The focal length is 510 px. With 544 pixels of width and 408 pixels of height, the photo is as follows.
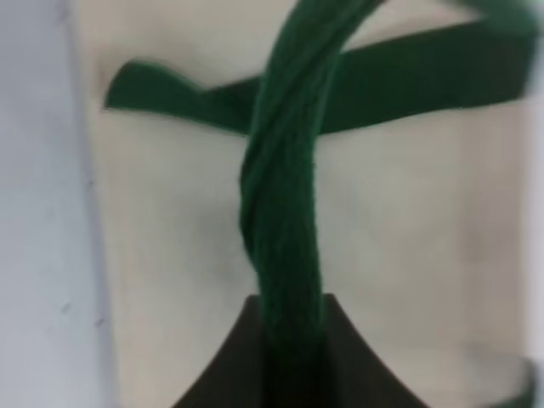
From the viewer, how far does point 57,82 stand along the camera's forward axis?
0.997ft

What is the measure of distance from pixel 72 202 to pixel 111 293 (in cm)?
5.9

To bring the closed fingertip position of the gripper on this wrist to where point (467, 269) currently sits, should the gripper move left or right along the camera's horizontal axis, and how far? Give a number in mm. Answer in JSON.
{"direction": "right", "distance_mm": 95}

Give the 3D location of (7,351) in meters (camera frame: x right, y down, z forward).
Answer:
(-0.167, 0.089, 0.322)

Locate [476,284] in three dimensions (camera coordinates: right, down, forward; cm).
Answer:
(10.3, 4.0, 26.9)

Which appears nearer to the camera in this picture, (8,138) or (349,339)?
(349,339)

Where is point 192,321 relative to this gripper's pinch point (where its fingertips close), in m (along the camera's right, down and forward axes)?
(-0.051, 0.035, 0.172)

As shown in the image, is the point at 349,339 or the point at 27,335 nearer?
the point at 349,339

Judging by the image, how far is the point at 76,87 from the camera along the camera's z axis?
0.303 m

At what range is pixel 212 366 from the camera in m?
0.090

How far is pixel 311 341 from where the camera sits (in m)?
0.097

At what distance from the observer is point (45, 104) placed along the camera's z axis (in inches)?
12.03

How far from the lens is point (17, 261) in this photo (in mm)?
316

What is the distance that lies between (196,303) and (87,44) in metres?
0.161

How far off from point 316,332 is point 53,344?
27.1cm

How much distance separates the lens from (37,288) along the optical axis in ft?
1.040

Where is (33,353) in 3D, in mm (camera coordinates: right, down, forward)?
(-150, 90, 322)

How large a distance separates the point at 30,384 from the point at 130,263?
108 mm

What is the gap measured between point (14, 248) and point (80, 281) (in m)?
0.045

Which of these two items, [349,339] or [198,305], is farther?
[198,305]

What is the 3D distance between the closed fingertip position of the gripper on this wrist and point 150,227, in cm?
18.4

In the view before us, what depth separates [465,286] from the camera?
0.884 ft

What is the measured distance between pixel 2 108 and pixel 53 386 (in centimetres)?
17.2

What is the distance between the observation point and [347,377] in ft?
0.282

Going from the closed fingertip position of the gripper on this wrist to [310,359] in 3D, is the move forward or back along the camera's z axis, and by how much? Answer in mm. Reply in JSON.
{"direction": "back", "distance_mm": 28}
